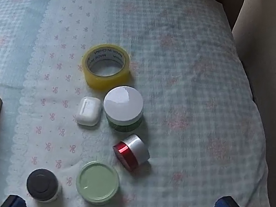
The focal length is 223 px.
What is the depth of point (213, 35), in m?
0.515
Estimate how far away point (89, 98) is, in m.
0.427
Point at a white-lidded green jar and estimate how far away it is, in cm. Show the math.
Pixel: (123, 108)
Edge pixels: (123, 85), (123, 132)
Apparent size = 132 − 85 = 47 px
Actual size ≈ 8.4 cm
Depth = focal length × actual size ÷ apparent size = 223 × 8.4 ÷ 47 = 39.9 cm
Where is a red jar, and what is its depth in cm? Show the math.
Pixel: (132, 153)
Edge pixels: (122, 140), (141, 164)
Apparent size = √((141 − 122)² + (164 − 140)²) = 31 px
Actual size ≈ 5.0 cm
Depth = focal length × actual size ÷ apparent size = 223 × 5.0 ÷ 31 = 36.0 cm
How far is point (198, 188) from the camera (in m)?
0.373
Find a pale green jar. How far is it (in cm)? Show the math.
Pixel: (98, 183)
Edge pixels: (87, 202), (107, 165)
Apparent size = √((107 − 87)² + (202 − 165)²) = 42 px
Actual size ≈ 6.7 cm
Depth = focal length × actual size ÷ apparent size = 223 × 6.7 ÷ 42 = 35.6 cm
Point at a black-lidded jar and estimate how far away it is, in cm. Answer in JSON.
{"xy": [42, 185], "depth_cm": 34.0}
